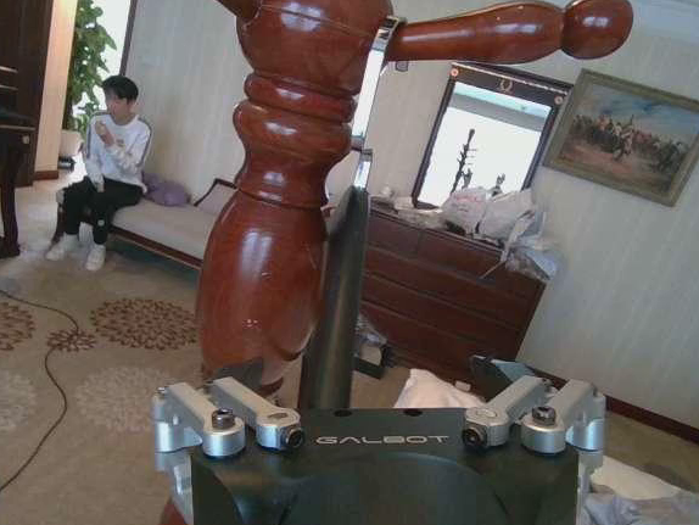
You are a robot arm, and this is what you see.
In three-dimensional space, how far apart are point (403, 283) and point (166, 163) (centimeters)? Roughly 209.1 centimeters.
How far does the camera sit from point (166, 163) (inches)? 144.7 inches from the camera.
